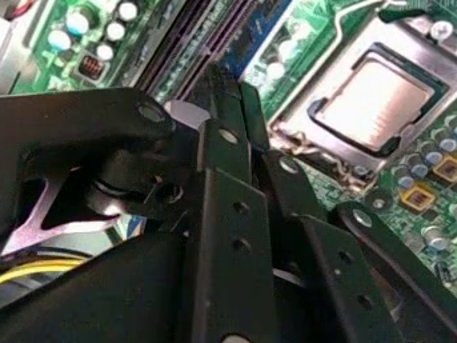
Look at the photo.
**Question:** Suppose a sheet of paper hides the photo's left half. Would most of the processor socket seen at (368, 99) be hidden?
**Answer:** no

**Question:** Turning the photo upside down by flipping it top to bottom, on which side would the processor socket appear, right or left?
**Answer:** right

